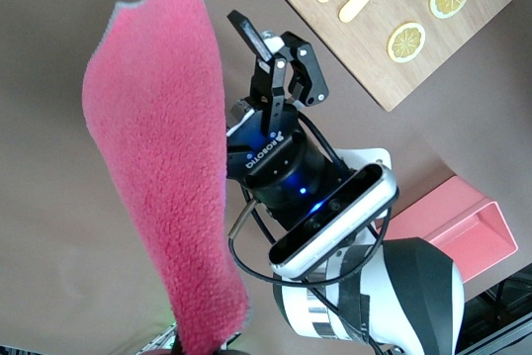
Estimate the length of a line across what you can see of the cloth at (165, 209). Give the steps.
Physical size ~ 13.3 cm
Opposite edges: (142, 0), (180, 339)
Size in the image = sqrt((180 - 142)**2 + (339 - 0)**2) = 341 px
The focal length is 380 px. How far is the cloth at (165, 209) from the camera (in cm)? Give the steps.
Distance = focal length * physical size / size in the image = 380 * 13.3 / 341 = 14.8 cm
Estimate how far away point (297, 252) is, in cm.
30.1
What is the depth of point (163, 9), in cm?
15.3
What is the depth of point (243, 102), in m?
0.308
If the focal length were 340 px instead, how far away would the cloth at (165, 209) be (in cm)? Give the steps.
Distance = focal length * physical size / size in the image = 340 * 13.3 / 341 = 13.3 cm
